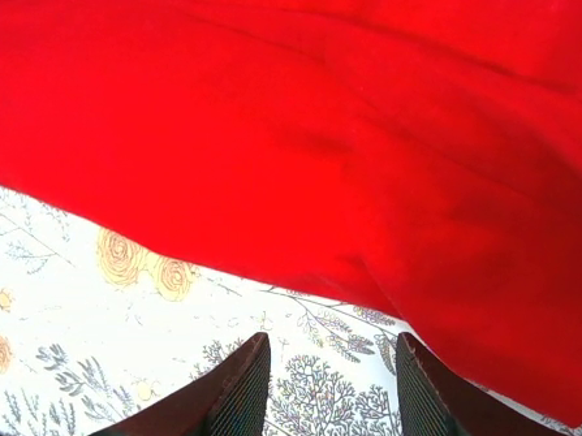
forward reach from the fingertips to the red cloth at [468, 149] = 0.033 m
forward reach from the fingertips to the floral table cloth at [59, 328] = 0.093 m
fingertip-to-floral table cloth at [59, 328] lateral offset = left: 0.167 m
